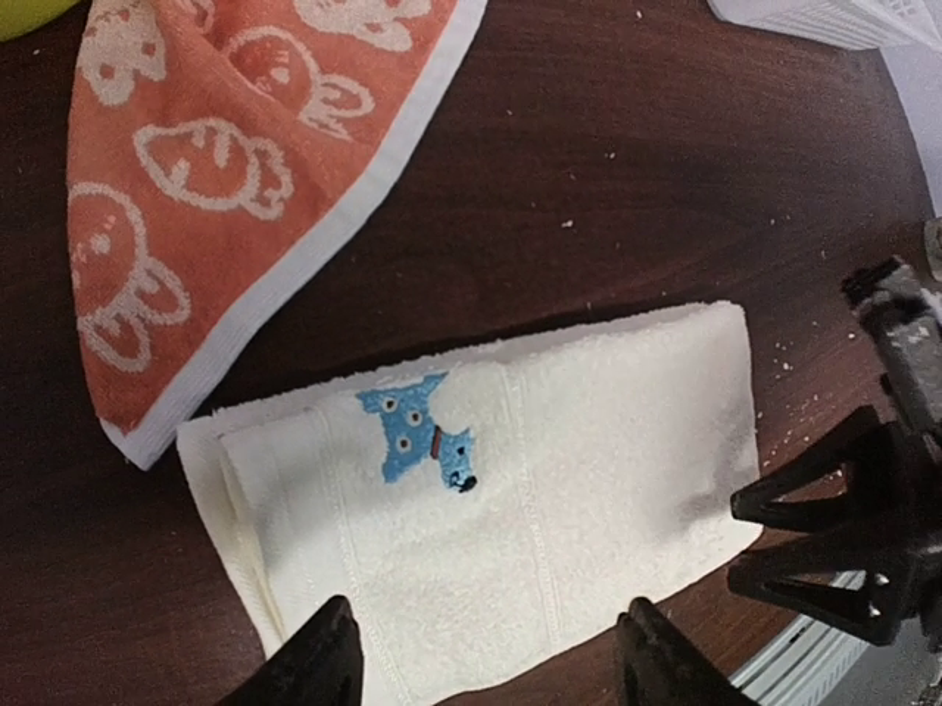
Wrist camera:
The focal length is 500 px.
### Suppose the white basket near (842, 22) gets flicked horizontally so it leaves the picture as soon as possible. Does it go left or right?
Right

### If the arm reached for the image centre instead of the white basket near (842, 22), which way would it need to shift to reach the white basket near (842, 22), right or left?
Right

